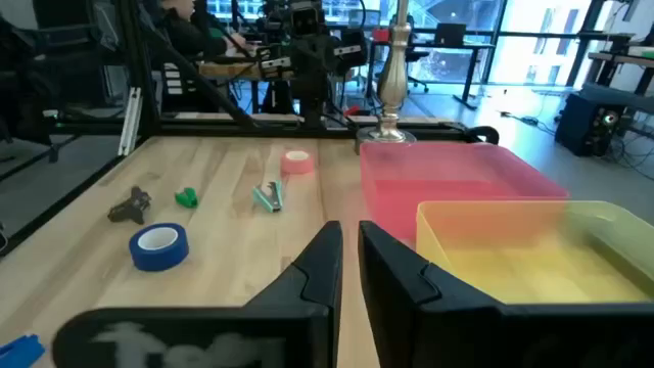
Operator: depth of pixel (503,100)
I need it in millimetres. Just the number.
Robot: 4283
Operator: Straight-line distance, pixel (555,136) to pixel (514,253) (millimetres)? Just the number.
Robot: 3592
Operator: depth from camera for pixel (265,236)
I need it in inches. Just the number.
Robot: 17.1
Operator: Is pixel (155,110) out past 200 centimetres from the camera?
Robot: no
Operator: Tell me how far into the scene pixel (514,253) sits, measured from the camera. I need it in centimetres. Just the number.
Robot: 41.7
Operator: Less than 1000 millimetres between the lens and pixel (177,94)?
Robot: no
